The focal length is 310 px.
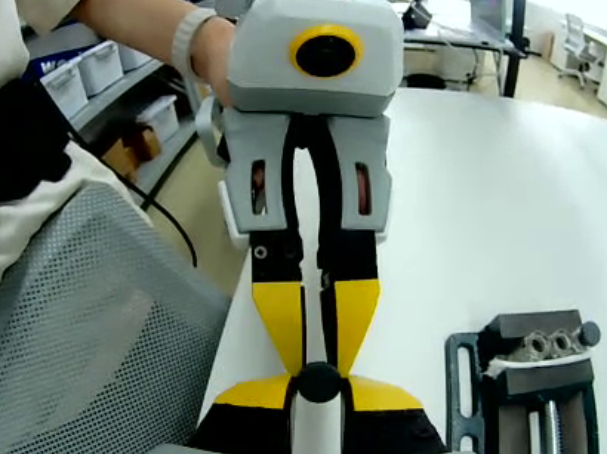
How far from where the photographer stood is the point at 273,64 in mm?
113

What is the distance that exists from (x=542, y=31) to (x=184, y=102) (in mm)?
4848

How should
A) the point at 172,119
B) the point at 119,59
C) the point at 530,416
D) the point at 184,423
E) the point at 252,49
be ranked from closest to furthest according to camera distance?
the point at 252,49, the point at 530,416, the point at 184,423, the point at 119,59, the point at 172,119

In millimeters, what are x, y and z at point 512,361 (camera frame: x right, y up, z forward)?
(138, -89, 160)

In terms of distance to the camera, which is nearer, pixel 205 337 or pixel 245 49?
pixel 245 49

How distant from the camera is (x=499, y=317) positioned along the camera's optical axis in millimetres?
184

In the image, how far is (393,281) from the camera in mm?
270

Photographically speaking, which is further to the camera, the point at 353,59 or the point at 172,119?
the point at 172,119

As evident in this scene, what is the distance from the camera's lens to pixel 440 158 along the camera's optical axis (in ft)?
1.280

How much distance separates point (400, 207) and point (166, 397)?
0.301 m

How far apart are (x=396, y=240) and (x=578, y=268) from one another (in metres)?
0.214

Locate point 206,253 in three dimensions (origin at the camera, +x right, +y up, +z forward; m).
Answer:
(-0.431, -0.119, 1.348)

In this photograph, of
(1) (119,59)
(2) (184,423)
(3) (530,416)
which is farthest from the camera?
(1) (119,59)

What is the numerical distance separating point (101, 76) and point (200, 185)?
83.7cm

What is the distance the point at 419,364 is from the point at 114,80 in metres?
1.719

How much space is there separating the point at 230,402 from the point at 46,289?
0.586 ft

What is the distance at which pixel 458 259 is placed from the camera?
276mm

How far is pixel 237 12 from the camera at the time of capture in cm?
11.4

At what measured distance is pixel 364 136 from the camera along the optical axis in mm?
149

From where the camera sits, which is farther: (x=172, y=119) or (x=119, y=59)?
(x=172, y=119)

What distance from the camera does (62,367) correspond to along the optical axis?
0.163 m

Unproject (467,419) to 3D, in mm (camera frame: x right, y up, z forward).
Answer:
(116, -138, 171)

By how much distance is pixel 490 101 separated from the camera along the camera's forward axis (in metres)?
0.513
